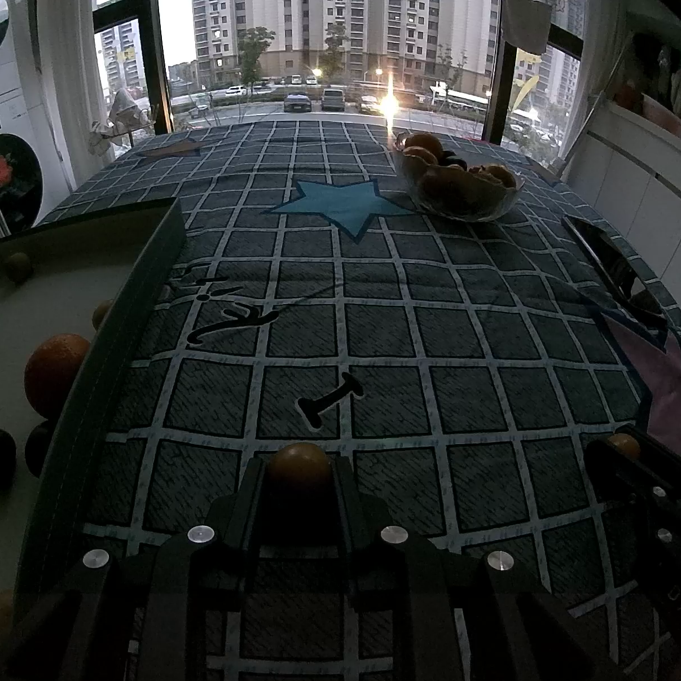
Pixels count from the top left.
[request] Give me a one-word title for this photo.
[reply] Tabletop
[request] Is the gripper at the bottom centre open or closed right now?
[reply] Closed around an object
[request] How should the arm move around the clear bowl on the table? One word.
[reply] Carefully
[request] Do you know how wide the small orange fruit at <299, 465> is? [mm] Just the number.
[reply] 21
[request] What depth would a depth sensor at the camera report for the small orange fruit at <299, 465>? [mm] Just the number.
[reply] 109
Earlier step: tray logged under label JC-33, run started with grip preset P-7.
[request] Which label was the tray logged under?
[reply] The tray was logged under label JC-33.
